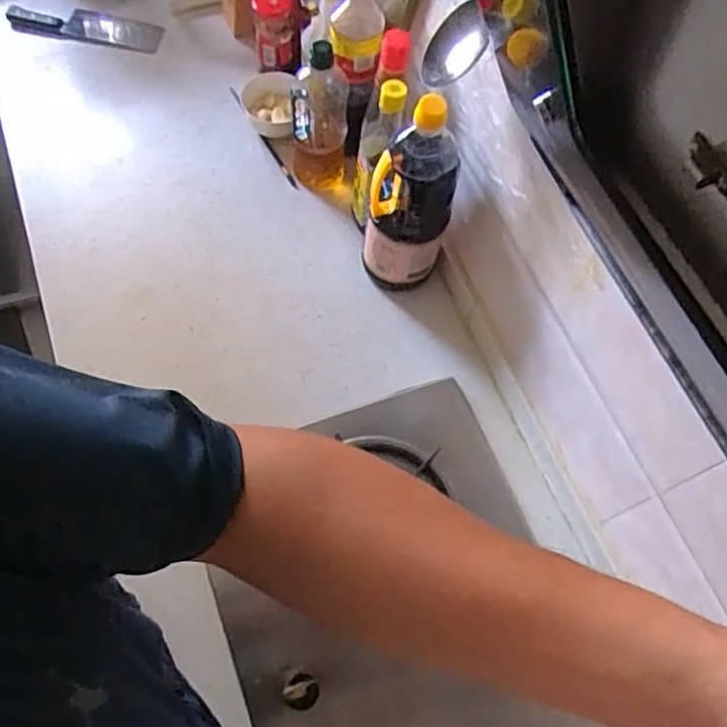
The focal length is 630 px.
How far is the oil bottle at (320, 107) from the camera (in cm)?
95.8
